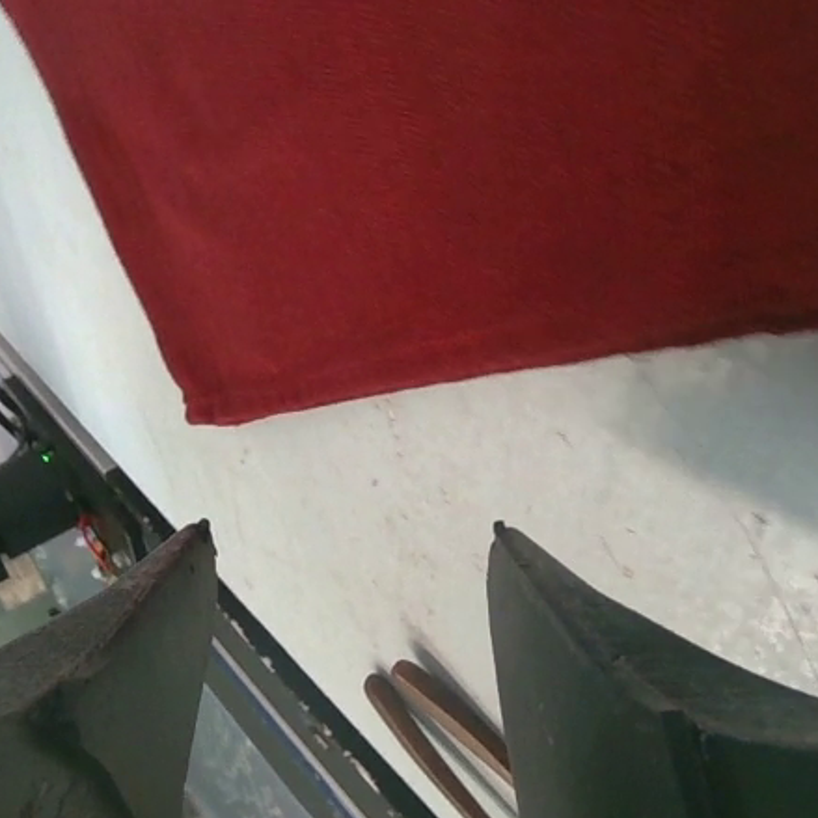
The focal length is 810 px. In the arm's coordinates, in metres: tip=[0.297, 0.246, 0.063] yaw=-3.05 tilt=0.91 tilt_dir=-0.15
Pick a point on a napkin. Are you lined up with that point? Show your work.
Napkin: at (494, 187)
Going straight down, the gripper lands at: (531, 433)
Error right in the image ≈ -0.013 m
Error up in the image ≈ 0.051 m
Image right, in the arm's axes = (cos(yaw), sin(yaw)) = (cos(-3.05), sin(-3.05)) = (-0.996, -0.091)
Image up, in the arm's axes = (-sin(yaw), cos(yaw)) = (0.091, -0.996)
Move = error right × image right + error up × image up = -0.013 × (-0.996, -0.091) + 0.051 × (0.091, -0.996) = (0.018, -0.050) m
Target = tip + move = (0.297, 0.246) + (0.018, -0.050) = (0.315, 0.196) m
Distance to move = √(0.018² + (-0.050)²) = 0.053 m
Lined up (within 0.02 m)? 0.053 ≥ 0.02, so no
